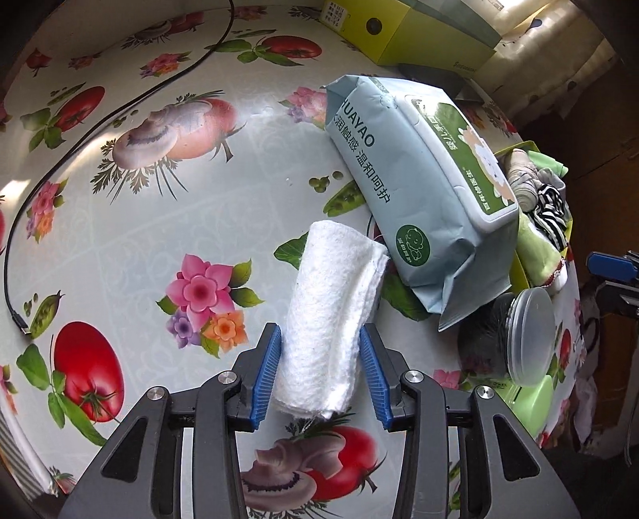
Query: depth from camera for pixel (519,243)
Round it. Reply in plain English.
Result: 15 cm or so.
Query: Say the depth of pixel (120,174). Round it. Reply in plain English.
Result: Around 12 cm.
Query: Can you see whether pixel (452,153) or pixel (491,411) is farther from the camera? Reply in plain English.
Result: Pixel (452,153).
